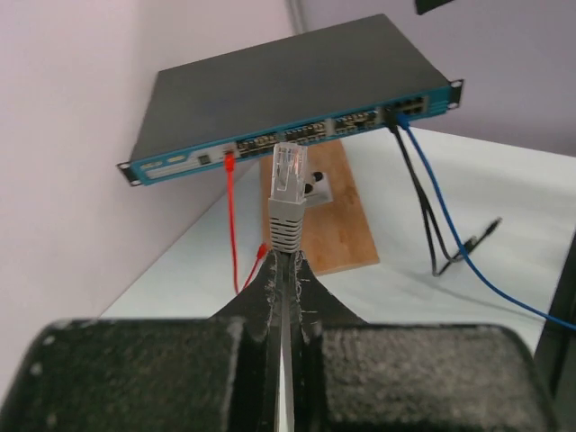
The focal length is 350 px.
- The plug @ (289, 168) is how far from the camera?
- 132 millimeters
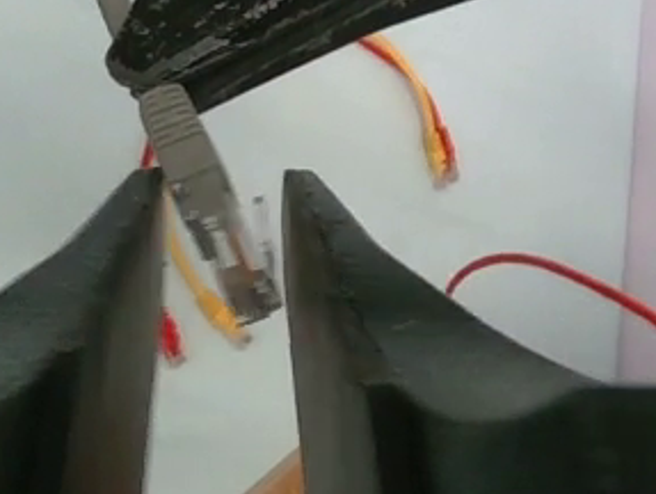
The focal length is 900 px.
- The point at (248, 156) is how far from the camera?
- 589 millimeters
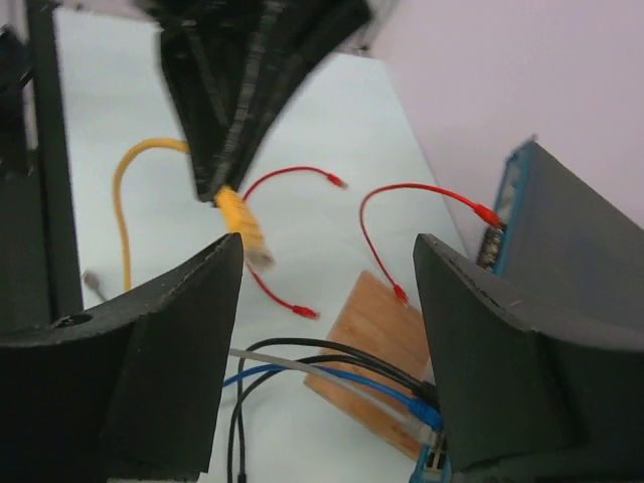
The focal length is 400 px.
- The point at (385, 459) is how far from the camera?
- 485 millimeters
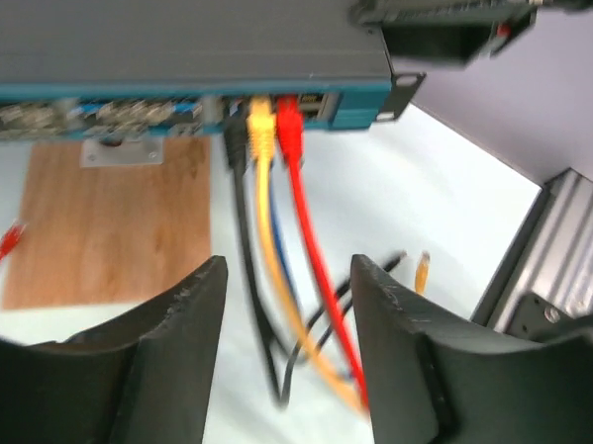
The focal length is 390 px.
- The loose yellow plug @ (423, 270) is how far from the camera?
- 478 millimeters
